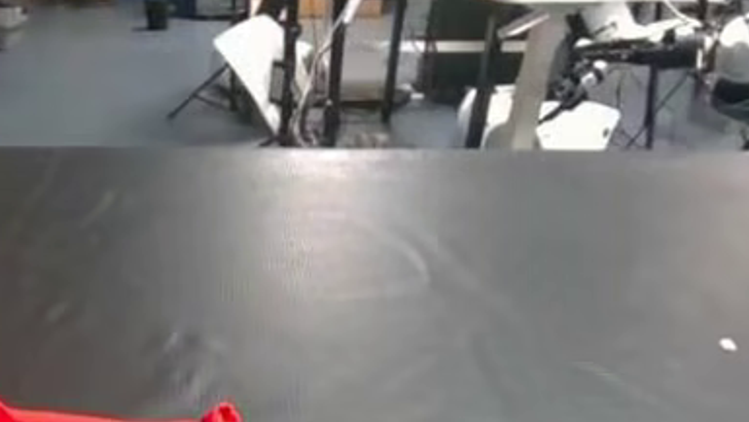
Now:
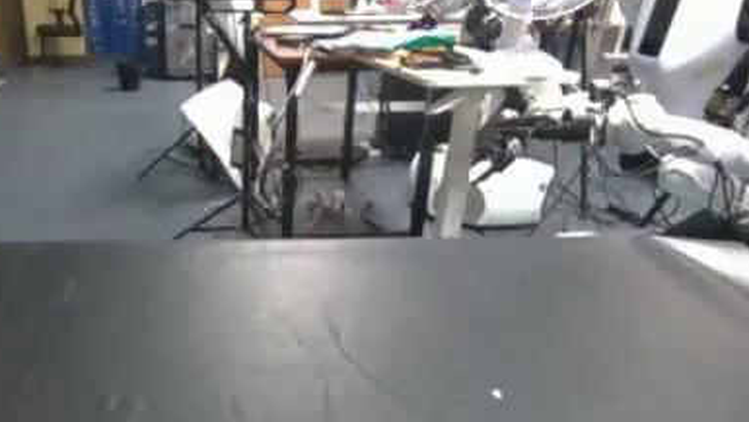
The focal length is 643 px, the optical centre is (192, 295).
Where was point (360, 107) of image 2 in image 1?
[405, 47]
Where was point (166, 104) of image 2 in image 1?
[196, 43]
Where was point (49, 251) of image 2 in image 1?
[82, 157]
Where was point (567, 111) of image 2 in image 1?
[668, 33]
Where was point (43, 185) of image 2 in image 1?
[68, 125]
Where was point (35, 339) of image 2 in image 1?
[66, 257]
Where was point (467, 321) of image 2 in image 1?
[649, 247]
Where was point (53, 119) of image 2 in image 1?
[78, 58]
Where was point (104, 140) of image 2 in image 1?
[131, 80]
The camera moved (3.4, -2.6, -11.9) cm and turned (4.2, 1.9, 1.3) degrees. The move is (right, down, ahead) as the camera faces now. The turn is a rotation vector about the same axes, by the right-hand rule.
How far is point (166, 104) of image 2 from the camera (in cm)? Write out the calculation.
Same point in image 1: (196, 43)
Lens distortion: small
Without the rotation = (196, 43) rotated by (-4.2, -1.9, -1.3) degrees = (170, 96)
Shift in y = 96 − 104 = -8 px, too small to triangulate
Depth by eye ≈ 497.5 cm
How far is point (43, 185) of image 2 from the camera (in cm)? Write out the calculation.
Same point in image 1: (68, 125)
Lens distortion: small
Without the rotation = (68, 125) rotated by (-4.2, -1.9, -1.3) degrees = (45, 177)
Shift in y = 177 − 185 = -8 px, too small to triangulate
Depth by eye ≈ 331.8 cm
